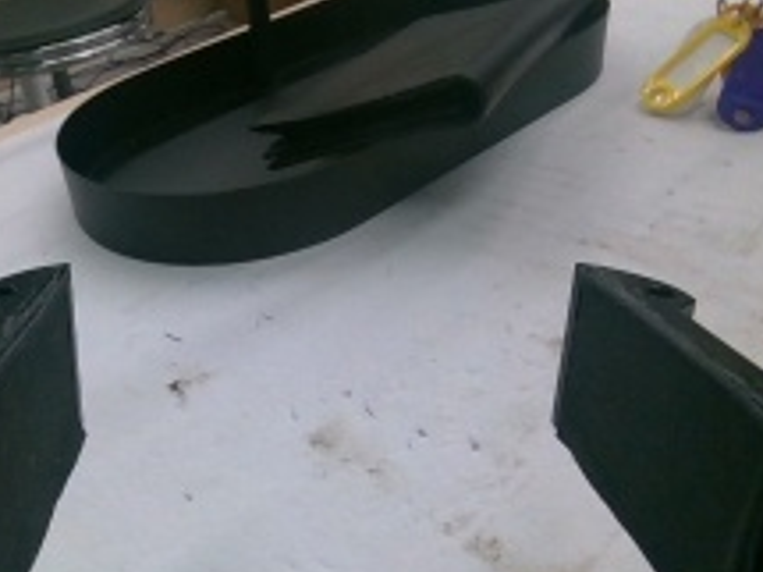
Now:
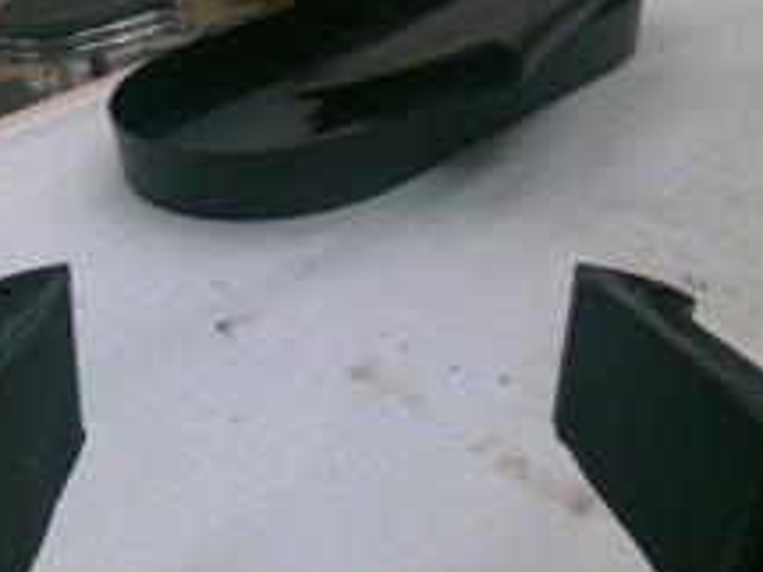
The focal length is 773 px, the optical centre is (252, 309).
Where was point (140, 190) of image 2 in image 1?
[90, 230]
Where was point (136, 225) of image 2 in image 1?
[86, 270]
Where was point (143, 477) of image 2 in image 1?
[86, 567]
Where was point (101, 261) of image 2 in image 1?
hidden
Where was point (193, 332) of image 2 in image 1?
[144, 393]
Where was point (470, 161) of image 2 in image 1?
[434, 195]
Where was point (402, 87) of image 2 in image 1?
[362, 122]
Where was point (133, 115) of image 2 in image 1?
[80, 151]
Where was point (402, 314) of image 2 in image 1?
[365, 370]
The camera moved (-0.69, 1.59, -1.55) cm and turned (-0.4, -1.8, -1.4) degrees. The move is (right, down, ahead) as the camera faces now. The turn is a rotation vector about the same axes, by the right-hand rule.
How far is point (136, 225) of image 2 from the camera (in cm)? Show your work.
In image 1: (86, 270)
Lens distortion: small
Without the rotation = (86, 270) rotated by (0.4, 1.8, 1.4) degrees = (112, 261)
Shift in y = 261 − 225 = 36 px
Pixels from centre = 261 − 309 = -48 px
Depth = (focal length × move down − pixels from centre × move ahead) ÷ shift = (773 × 1.59 − (-48) × (-1.55)) ÷ 36 = (1229.07 − 74.4) ÷ 36 = 1154.67 ÷ 36 = 32.1 cm
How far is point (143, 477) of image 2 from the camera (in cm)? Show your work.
In image 1: (86, 567)
Lens distortion: small
Without the rotation = (86, 567) rotated by (0.4, 1.8, 1.4) degrees = (105, 556)
Shift in y = 556 − 477 = 79 px
Pixels from centre = 556 − 309 = 247 px
Depth = (focal length × move down − pixels from centre × move ahead) ÷ shift = (773 × 1.59 − 247 × (-1.55)) ÷ 79 = (1229.07 − (-382.85)) ÷ 79 = 1611.92 ÷ 79 = 20.4 cm
